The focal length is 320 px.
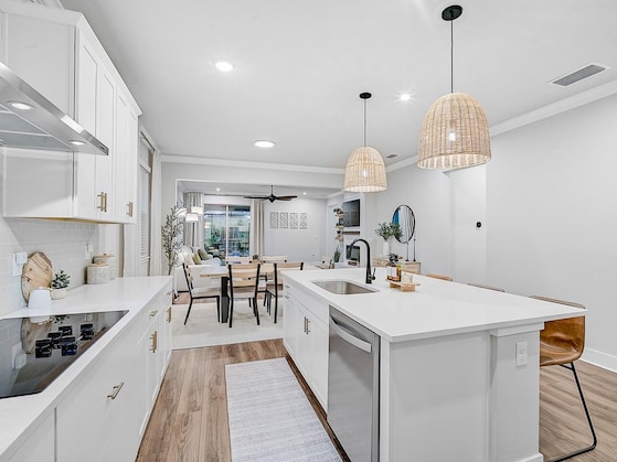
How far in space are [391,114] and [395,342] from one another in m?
3.09

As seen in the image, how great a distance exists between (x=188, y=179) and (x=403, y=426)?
5.76m

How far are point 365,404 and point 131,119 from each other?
9.20ft

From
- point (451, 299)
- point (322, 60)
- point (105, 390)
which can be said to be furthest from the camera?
point (322, 60)

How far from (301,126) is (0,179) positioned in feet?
10.5

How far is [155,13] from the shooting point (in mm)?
2115

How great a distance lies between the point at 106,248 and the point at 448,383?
3096 millimetres

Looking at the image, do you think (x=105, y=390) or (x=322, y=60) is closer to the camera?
(x=105, y=390)

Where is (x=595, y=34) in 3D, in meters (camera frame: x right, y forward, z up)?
(2.04, 2.18, 1.40)

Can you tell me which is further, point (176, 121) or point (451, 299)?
point (176, 121)

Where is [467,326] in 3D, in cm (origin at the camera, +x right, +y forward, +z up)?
(76, 150, -46)

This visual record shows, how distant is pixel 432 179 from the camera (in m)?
5.38

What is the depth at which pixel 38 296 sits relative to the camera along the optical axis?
6.08ft

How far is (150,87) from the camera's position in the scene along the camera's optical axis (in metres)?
3.24

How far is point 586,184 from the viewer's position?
10.2 ft

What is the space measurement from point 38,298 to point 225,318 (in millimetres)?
2996

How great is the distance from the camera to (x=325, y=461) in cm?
186

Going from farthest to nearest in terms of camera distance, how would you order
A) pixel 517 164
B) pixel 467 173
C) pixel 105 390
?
pixel 467 173 > pixel 517 164 > pixel 105 390

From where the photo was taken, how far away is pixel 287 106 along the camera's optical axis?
3.62m

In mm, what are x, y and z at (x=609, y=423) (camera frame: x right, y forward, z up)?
(2080, 2122, -1332)

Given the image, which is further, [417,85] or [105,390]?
[417,85]

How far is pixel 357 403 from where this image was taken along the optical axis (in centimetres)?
166

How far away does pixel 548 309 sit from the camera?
5.83 feet
